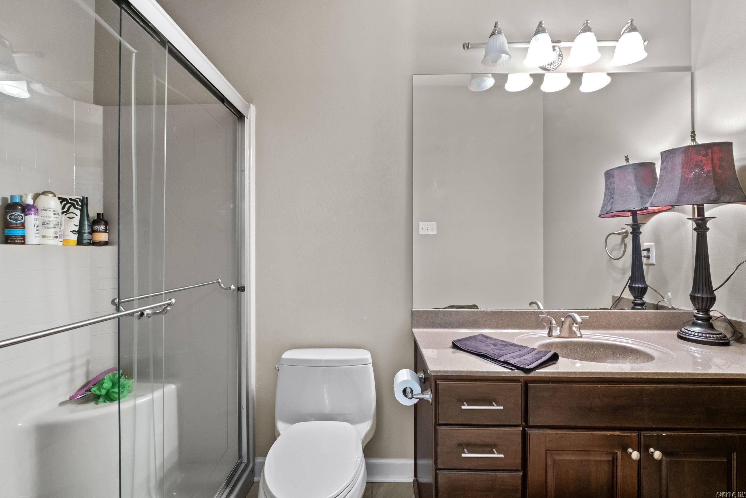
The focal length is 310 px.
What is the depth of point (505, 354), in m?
1.256
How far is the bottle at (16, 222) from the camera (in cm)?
119.6
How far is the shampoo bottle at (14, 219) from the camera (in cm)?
119.6
